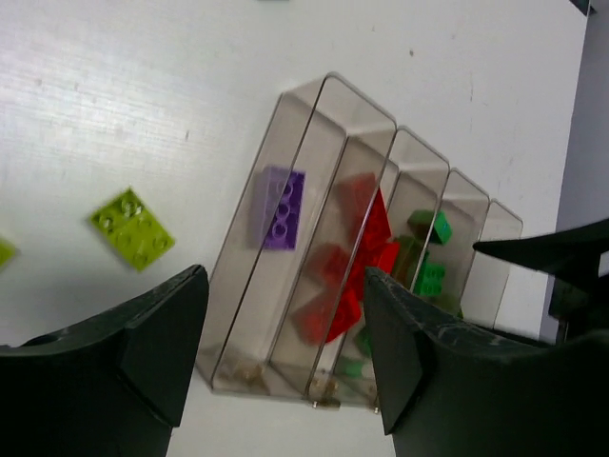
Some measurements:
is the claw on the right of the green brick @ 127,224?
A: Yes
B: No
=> A
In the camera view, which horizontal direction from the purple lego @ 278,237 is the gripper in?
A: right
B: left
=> A
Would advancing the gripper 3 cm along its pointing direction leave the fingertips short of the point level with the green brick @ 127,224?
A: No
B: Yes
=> B
